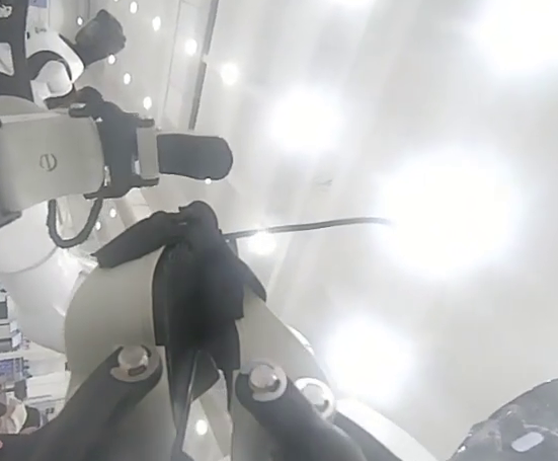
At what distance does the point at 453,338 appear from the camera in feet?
13.364

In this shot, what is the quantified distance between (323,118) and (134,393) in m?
4.914

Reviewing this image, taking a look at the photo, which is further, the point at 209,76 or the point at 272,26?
the point at 209,76

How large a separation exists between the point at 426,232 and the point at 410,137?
85.0 cm

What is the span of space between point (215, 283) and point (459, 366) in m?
4.357

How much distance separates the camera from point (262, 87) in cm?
534.6

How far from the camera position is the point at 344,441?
0.081 meters

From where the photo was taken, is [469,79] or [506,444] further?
[469,79]

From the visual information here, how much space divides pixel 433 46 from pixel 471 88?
511 millimetres

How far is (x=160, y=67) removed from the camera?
6.478m

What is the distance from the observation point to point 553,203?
3.617m

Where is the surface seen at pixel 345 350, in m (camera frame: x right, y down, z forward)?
(0.638, 1.257, 4.736)

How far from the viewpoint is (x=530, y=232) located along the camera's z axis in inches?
146.07

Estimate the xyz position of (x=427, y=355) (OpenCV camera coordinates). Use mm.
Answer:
(1273, 1136, 4212)

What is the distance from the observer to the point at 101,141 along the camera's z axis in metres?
0.220

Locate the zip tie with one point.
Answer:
[317,226]

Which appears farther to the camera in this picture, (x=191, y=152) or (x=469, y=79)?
(x=469, y=79)

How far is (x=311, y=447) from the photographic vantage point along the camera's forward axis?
7.8 cm
